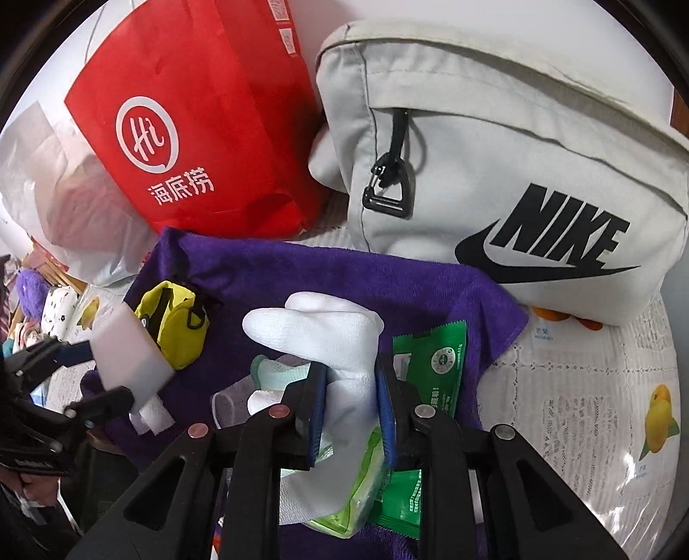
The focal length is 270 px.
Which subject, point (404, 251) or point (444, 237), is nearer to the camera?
point (444, 237)

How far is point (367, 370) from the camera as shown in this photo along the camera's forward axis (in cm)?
10.1

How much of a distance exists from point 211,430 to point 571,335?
0.769ft

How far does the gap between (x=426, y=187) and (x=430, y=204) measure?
0.01 m

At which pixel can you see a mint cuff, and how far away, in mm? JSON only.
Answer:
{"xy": [278, 372], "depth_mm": 131}

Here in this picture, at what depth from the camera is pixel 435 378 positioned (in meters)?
0.14

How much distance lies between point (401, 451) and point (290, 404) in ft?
0.13

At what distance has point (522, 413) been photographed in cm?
13.5

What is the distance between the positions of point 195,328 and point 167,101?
0.19m

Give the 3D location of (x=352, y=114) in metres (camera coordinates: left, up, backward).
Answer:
(-0.001, 0.113, -0.141)

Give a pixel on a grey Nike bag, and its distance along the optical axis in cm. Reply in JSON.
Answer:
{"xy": [495, 181], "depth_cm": 11.5}

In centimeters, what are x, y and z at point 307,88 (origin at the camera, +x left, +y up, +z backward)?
(4.0, 19.3, -19.3)

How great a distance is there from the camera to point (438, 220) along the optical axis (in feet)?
0.47

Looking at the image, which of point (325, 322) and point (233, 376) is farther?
point (233, 376)

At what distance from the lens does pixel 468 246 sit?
0.15 meters

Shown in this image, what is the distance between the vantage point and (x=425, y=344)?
16.1cm

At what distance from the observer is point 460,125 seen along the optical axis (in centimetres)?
10.8

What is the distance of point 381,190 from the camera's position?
0.505 feet

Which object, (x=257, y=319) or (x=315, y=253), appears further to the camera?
(x=315, y=253)
